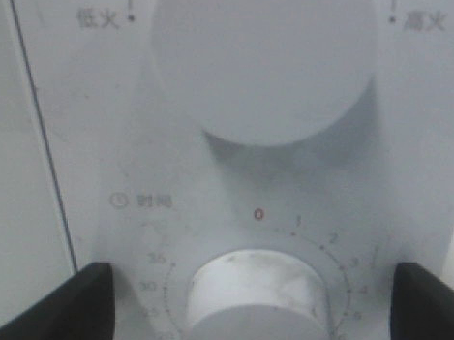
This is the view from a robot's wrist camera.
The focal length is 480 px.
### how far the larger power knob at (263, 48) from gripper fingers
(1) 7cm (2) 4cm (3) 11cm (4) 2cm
1

